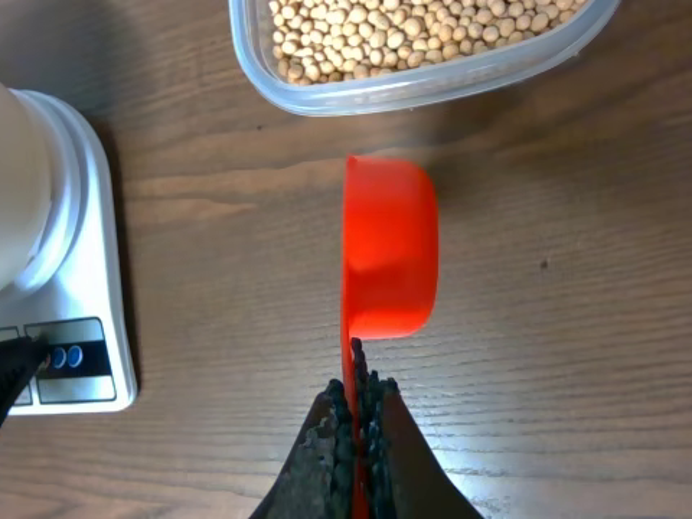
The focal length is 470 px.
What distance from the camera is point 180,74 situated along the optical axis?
0.993 feet

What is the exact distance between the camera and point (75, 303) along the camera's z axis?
11.72 inches

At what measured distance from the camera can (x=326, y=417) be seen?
8.6cm

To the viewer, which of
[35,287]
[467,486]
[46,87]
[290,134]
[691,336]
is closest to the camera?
[691,336]

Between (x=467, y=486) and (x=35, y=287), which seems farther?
(x=35, y=287)

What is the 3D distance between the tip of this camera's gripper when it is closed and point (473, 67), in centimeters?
14.3

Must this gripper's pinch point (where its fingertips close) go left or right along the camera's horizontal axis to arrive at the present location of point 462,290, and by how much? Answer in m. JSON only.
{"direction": "right", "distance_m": 0.062}

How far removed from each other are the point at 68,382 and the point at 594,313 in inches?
12.56

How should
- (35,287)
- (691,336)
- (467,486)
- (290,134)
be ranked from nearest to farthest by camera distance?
(691,336) → (467,486) → (290,134) → (35,287)

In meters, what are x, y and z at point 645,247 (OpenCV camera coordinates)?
(0.143, -0.006, 0.222)

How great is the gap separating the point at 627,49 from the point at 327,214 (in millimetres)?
172

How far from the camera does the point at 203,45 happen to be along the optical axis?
29.8 centimetres

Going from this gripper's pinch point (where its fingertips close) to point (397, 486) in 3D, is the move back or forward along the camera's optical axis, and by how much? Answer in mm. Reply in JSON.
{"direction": "back", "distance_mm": 37}

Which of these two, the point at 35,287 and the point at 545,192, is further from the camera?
the point at 35,287

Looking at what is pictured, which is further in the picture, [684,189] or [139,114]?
[139,114]

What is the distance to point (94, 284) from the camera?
0.294 meters

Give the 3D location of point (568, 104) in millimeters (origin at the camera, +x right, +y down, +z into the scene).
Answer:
(112, -78, 233)

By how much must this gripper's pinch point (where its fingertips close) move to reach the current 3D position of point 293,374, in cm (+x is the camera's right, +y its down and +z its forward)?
(-3.0, 3.3, 18.0)

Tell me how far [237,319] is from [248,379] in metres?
0.037

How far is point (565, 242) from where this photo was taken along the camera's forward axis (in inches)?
9.15

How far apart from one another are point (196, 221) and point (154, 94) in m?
0.092

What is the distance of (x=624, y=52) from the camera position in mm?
226

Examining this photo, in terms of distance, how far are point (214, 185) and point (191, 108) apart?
0.176 feet

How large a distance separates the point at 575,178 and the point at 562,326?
0.074m

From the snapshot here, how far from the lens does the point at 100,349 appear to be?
0.968ft

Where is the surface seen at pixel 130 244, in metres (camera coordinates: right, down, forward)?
(-0.144, -0.010, 0.312)

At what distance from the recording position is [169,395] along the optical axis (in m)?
0.301
